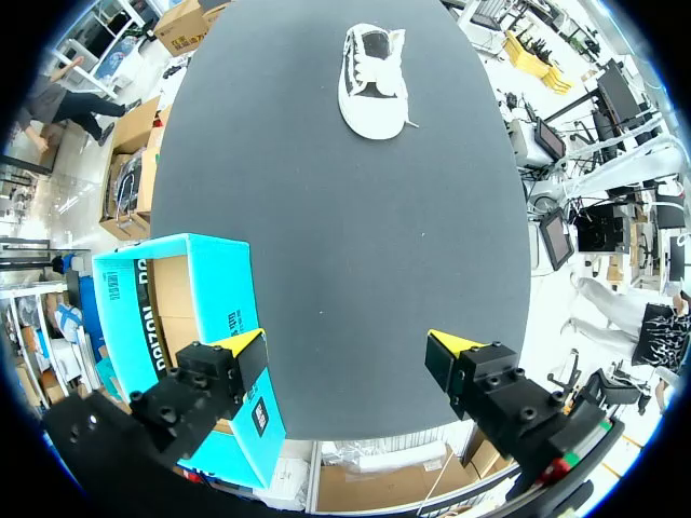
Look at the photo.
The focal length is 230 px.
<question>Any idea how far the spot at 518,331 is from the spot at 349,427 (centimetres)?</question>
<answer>35.7 cm.</answer>
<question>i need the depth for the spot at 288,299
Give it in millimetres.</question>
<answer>311 mm.</answer>
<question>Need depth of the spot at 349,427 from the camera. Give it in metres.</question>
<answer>0.314 m.</answer>
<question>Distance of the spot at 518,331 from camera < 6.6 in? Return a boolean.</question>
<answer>False</answer>
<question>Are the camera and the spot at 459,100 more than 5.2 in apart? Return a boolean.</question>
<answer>True</answer>
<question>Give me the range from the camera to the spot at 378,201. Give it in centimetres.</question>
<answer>31.3 cm.</answer>
